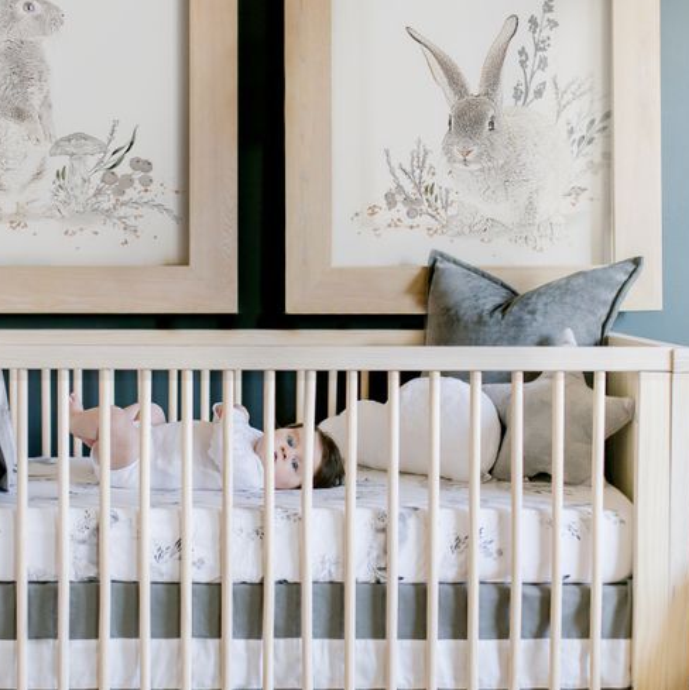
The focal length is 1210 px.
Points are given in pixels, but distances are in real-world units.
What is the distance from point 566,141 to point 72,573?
51.2 inches

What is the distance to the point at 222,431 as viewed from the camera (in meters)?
1.77

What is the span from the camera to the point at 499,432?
2.11 metres

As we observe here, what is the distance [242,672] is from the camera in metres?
1.75

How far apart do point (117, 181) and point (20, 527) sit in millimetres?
880

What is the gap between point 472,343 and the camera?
2.25m

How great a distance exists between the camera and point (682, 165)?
7.99ft

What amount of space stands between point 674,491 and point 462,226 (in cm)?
82

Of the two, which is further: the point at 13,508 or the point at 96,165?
the point at 96,165

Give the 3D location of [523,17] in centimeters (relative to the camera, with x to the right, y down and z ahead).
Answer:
(35, -65, 240)

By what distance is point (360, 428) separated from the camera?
7.26 feet

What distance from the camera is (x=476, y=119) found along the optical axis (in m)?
2.40

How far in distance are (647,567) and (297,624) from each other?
509 mm

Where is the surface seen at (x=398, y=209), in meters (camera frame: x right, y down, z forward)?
(0.11, -0.27, 2.40)

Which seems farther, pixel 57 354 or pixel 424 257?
pixel 424 257

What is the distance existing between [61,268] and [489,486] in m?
0.93

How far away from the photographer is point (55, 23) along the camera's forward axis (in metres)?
2.34

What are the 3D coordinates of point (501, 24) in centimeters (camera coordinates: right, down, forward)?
(31, -63, 240)

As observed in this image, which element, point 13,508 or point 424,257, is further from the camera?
point 424,257

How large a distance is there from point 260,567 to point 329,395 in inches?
24.0

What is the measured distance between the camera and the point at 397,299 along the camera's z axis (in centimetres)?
239
